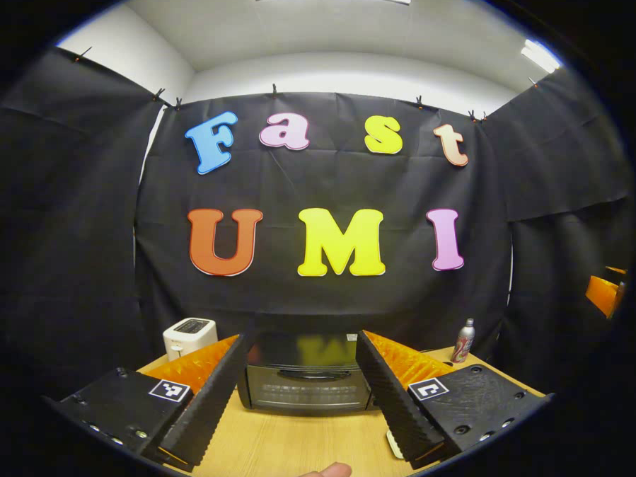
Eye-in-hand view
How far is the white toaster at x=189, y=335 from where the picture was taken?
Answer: approximately 20.8 in
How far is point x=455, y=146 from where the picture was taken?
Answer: approximately 38.1 in
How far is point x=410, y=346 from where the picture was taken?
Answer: approximately 33.6 in
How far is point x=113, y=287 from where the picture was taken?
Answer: approximately 24.4 in
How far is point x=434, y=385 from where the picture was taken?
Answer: approximately 2.5 in
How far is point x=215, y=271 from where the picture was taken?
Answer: approximately 33.6 in
